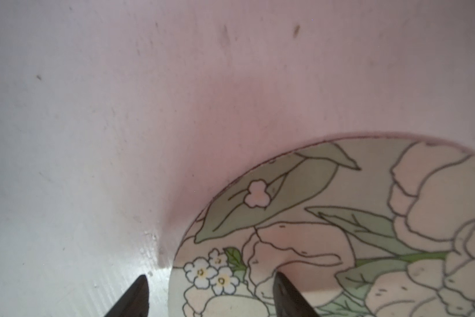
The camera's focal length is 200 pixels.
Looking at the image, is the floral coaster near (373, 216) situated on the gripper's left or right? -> right
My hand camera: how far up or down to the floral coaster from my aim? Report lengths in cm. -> 3.5 cm up
